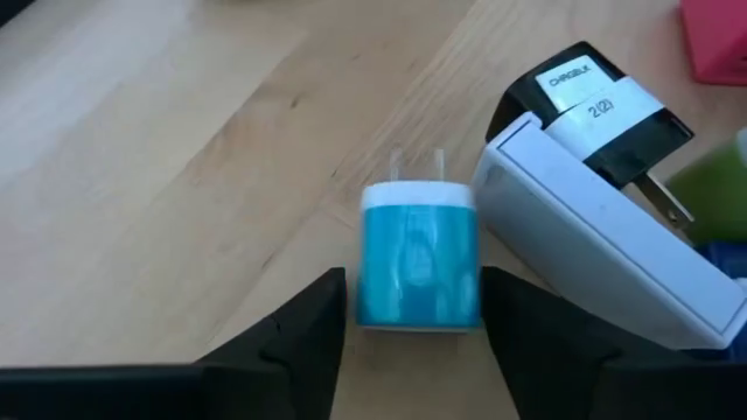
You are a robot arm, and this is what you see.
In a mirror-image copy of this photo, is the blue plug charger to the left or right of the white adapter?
right
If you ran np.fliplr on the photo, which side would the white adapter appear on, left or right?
left
